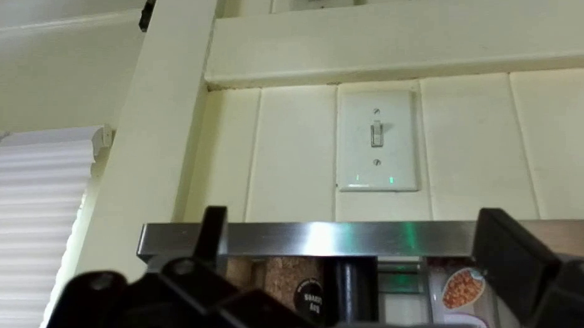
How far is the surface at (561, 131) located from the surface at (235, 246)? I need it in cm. 31.6 cm.
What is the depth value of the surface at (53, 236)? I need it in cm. 54.4 cm.
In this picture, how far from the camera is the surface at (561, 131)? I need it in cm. 43.3 cm.
